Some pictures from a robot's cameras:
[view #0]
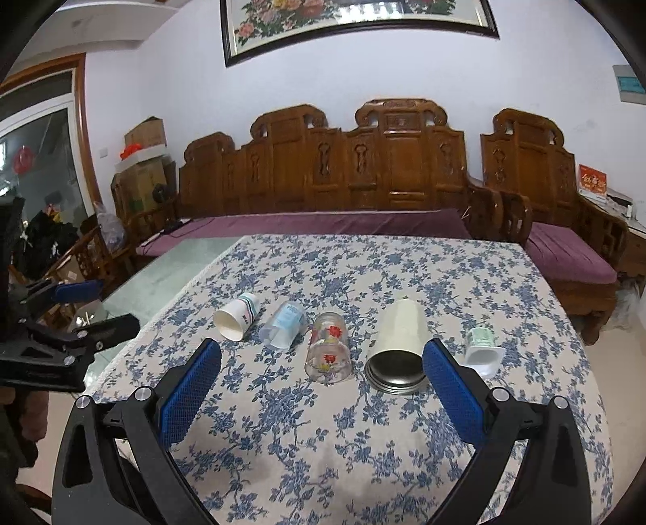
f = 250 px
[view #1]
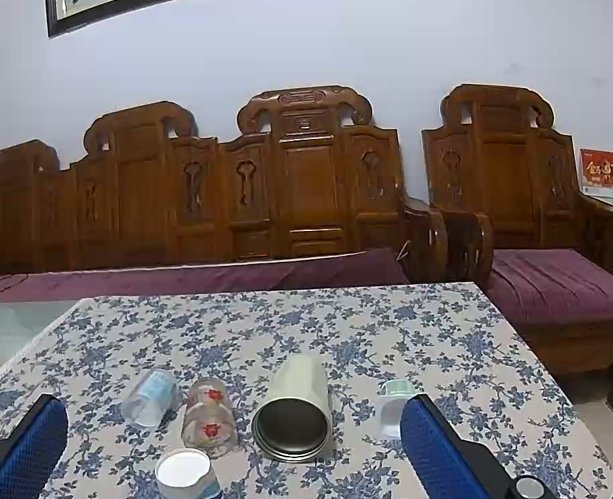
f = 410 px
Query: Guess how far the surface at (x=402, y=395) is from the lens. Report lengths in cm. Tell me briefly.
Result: I'd say 46.3 centimetres.
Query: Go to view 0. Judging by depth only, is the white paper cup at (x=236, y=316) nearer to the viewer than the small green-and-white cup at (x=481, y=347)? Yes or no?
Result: no
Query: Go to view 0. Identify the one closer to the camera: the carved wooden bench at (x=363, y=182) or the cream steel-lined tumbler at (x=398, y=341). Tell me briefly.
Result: Going with the cream steel-lined tumbler.
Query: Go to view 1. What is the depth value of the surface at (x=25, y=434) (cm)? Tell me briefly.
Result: Close to 7.6 centimetres.
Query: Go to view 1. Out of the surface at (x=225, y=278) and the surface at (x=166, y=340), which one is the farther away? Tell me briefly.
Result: The surface at (x=225, y=278), by depth.
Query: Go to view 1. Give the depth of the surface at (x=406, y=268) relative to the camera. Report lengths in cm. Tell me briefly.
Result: I'd say 136.0 centimetres.
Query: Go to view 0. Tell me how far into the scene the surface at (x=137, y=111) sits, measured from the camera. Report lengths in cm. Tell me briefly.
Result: I'd say 156.7 centimetres.
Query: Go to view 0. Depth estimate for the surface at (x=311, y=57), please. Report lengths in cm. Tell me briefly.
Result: Looks like 110.3 centimetres.
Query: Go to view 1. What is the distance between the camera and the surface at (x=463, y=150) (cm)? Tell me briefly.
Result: 153.8 centimetres from the camera.
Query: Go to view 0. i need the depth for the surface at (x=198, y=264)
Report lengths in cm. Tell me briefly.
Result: It's 77.4 centimetres away.
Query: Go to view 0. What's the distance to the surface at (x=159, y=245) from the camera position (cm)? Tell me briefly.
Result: 136.4 centimetres.
